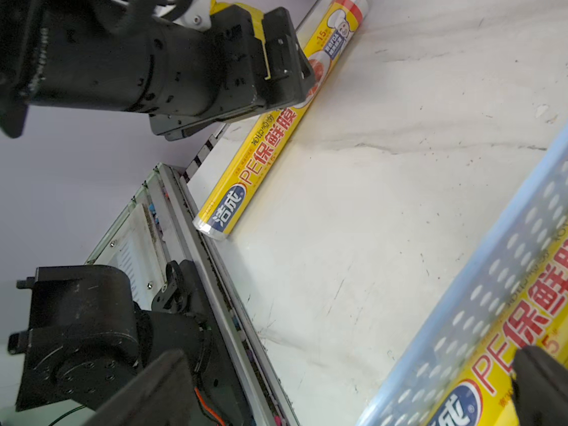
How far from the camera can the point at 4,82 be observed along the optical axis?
0.553 feet

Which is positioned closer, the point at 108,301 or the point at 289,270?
the point at 108,301

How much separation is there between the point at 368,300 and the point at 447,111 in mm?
163

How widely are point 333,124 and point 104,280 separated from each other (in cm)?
24.2

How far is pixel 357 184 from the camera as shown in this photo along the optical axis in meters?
0.31

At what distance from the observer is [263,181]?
1.342ft

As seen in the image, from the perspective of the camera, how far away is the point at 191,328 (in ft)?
1.17

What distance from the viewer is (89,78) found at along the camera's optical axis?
186mm

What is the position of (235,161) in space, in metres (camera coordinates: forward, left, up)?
(0.391, 0.050, 0.054)

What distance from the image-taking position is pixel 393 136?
0.30 meters

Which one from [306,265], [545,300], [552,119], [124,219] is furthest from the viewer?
[124,219]

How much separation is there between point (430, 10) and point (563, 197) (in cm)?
24.7

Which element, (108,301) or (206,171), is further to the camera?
(206,171)

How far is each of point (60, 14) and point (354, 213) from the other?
0.757ft

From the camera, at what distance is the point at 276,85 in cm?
25.2

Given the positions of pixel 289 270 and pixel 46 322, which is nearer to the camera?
pixel 46 322

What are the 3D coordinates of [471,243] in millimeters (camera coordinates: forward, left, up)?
(226, -134, -21)

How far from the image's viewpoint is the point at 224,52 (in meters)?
0.24

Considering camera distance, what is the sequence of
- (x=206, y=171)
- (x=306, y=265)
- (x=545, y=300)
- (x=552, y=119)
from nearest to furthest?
(x=545, y=300), (x=552, y=119), (x=306, y=265), (x=206, y=171)

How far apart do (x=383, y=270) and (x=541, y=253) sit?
12.0cm

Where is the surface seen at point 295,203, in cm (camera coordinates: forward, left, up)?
(36.1, -1.5, 1.1)

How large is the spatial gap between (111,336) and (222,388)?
107 millimetres

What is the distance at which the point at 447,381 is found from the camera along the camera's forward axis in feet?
0.61
